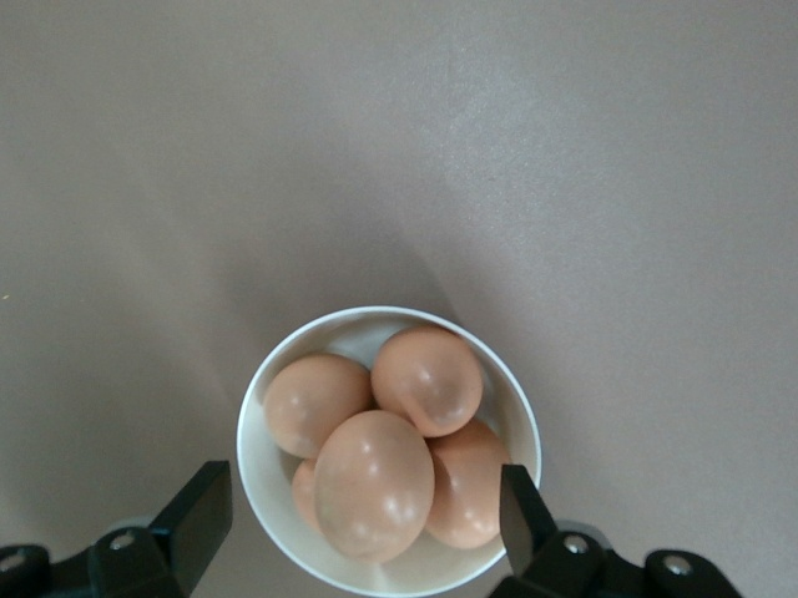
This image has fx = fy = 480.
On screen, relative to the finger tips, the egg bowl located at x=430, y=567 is lower.
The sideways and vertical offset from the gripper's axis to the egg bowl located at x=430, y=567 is 2.3 cm to the right and 5.4 cm down.
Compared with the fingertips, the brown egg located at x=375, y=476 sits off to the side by 0.2 cm to the right.
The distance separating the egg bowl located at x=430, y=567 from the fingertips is 6.5 cm.
